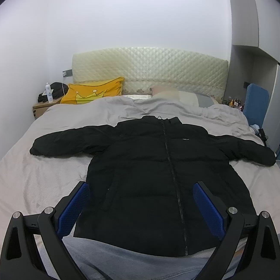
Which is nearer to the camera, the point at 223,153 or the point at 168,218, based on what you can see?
the point at 168,218

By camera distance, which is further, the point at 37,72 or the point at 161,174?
the point at 37,72

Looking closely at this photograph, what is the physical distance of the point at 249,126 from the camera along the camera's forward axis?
0.905 meters

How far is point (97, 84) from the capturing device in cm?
123.0

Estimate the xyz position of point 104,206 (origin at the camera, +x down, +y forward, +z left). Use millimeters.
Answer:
(182, 323, 98)

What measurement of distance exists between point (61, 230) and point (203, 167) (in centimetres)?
48.3

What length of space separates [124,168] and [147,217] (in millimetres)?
195

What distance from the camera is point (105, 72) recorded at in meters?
1.239

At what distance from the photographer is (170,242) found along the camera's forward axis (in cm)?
23.1

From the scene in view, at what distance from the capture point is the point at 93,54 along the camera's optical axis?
1.134 meters

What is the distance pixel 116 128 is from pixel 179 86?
38.09 inches

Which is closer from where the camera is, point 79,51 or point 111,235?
point 111,235

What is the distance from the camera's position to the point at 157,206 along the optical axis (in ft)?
1.041

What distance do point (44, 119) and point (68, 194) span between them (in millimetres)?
762

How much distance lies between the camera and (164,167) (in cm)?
44.7

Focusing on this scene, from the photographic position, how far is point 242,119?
2.930 ft

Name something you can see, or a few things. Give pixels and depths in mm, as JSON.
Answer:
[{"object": "wooden nightstand", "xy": [40, 108], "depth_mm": 1135}, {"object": "headboard", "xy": [150, 67], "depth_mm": 1199}, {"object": "light grey bed cover", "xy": [35, 172], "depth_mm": 438}, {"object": "black puffer jacket", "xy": [154, 172], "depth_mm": 427}, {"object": "yellow pillow", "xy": [94, 92], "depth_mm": 1169}]

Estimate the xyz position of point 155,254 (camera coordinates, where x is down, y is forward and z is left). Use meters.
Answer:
(0.256, 0.212, -0.034)
